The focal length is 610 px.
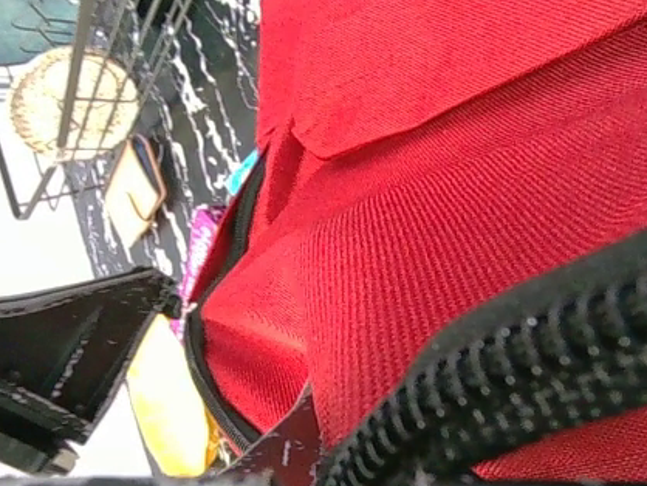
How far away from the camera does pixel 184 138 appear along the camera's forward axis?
58.6cm

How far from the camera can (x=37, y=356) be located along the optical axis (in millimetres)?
260

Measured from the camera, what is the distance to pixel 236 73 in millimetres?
502

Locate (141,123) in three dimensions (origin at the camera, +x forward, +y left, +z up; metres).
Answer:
(0.658, 0.189, 0.124)

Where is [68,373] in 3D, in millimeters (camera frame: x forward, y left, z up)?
(267, 111, -57)

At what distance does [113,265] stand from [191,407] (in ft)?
0.846

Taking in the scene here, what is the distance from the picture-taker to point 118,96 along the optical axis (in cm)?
57.6

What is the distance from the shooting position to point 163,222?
25.58 inches

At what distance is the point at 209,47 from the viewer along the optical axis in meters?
0.531

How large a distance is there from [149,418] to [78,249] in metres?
0.297

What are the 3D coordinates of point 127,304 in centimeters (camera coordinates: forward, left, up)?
(28.8, 9.2, -2.9)

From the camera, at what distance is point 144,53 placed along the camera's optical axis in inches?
23.03

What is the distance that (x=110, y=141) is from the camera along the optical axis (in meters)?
0.638

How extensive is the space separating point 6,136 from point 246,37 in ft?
1.903

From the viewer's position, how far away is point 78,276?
2.867 feet
